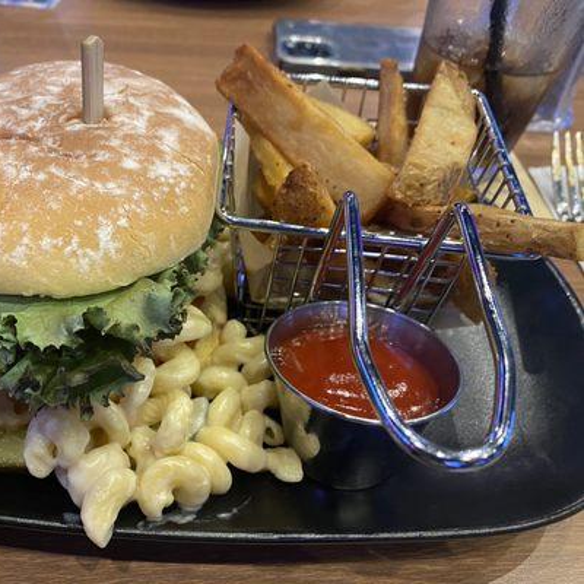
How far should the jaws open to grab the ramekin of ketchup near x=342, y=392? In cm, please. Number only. 6.4
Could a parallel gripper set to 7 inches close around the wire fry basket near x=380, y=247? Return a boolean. True
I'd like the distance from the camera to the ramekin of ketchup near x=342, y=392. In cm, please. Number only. 31.9
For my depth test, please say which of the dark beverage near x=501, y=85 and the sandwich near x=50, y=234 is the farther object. dark beverage
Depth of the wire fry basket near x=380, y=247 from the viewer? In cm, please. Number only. 35.1
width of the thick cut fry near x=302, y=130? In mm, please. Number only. 22
